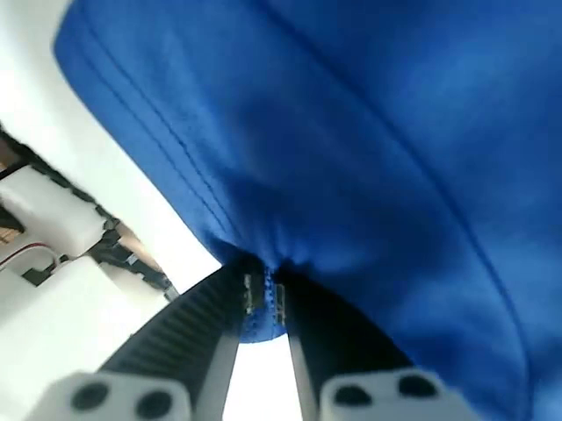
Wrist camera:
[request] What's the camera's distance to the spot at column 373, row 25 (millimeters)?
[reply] 62 millimeters
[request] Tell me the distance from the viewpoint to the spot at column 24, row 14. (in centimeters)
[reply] 11.2 centimeters
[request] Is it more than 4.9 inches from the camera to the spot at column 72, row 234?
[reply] Yes
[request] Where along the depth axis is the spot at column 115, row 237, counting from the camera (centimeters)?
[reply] 18.7 centimeters
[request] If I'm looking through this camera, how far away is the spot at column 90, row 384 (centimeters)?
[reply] 7.4 centimeters
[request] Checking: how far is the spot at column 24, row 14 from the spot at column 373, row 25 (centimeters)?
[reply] 10.5 centimeters
